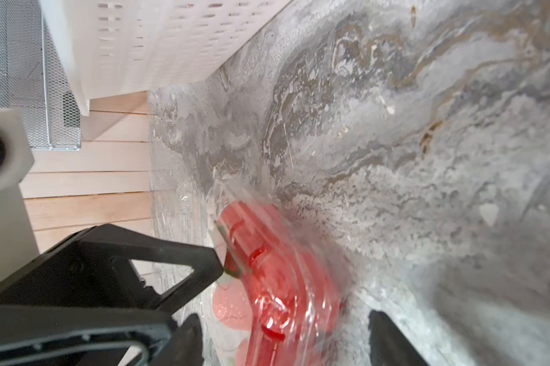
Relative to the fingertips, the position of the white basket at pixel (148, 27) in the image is higher.
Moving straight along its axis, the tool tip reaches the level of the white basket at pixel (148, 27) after 8.9 centimetres.
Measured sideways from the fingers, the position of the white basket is 7.0 centimetres left.
